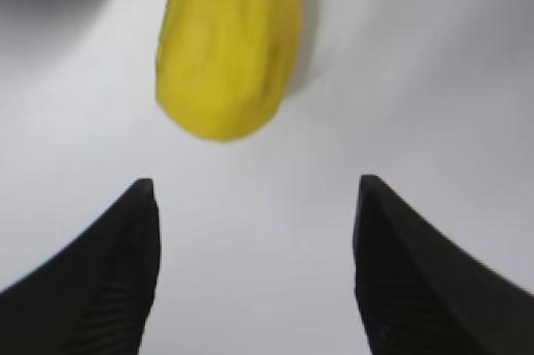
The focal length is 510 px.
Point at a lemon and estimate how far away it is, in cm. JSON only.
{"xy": [229, 39], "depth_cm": 16.5}
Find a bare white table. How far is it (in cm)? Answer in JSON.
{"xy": [461, 62], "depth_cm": 19.1}
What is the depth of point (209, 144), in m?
0.225
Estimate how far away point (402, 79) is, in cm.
19.8
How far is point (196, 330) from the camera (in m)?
0.259
